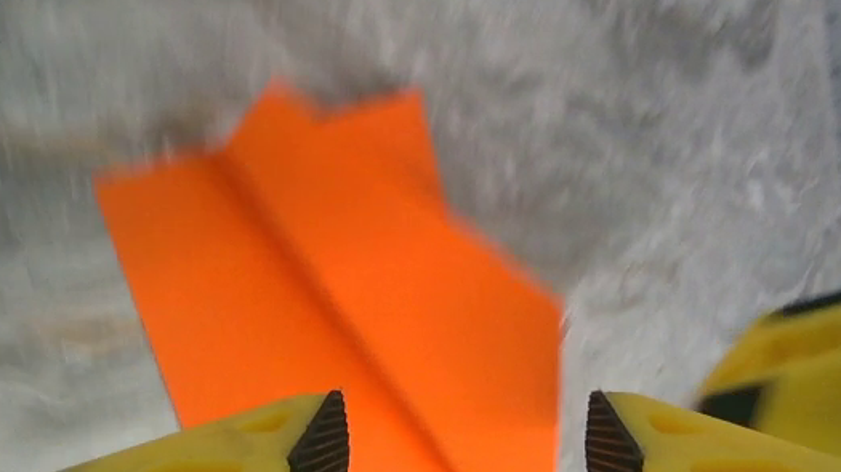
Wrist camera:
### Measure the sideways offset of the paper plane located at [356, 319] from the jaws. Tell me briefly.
Just about 3.0 cm left.

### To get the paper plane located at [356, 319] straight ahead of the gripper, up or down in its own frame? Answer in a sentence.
Move down.

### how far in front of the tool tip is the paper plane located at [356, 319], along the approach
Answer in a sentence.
I'd say 7.1 cm.

